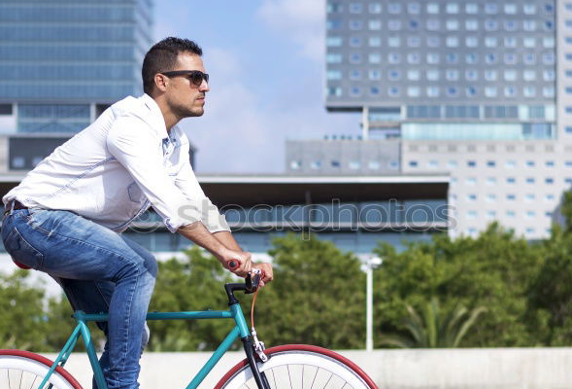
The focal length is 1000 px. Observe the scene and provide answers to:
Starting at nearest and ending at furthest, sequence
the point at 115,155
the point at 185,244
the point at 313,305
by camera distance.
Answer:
the point at 115,155
the point at 313,305
the point at 185,244

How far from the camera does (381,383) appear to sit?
20487 mm

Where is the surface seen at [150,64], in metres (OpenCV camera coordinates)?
(-0.55, -0.53, 4.07)

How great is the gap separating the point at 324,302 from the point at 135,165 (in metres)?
25.5

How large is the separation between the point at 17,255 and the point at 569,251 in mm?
22570

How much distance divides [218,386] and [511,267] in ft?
108

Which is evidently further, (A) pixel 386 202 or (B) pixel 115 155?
(A) pixel 386 202

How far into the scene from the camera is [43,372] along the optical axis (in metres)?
4.09

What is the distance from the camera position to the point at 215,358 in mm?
4029

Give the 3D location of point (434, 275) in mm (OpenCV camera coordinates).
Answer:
(4967, 2712, 33223)

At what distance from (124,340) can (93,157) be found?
736 mm

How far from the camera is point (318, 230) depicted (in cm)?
5524

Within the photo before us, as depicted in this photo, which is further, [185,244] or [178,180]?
[185,244]

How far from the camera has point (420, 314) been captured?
1162 inches

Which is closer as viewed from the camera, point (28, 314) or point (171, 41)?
point (171, 41)

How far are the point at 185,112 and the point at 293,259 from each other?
26.7 meters

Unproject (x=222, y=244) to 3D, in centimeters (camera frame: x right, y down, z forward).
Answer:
(-24, 19, 383)

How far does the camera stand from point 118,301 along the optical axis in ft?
12.7

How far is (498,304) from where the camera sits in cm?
2934

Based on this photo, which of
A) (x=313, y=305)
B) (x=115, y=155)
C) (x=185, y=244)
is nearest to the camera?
(x=115, y=155)

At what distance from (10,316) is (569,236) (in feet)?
53.0

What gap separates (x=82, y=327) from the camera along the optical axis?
409cm

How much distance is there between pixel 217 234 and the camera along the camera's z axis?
400 centimetres
